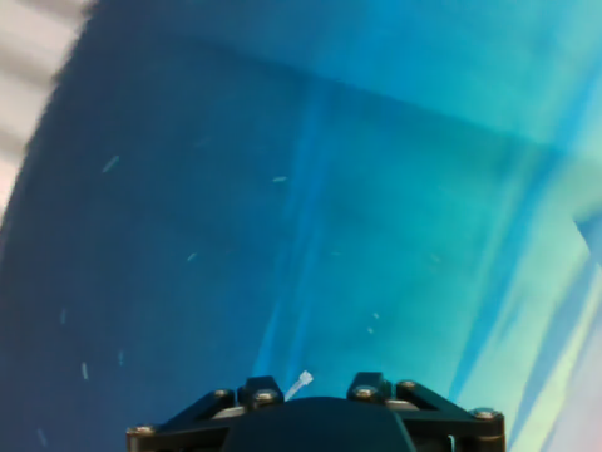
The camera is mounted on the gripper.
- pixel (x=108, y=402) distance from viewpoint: 31.6 centimetres
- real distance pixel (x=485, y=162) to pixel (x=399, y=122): 5.0 centimetres
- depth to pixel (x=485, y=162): 29.3 centimetres
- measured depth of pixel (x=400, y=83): 30.3 centimetres
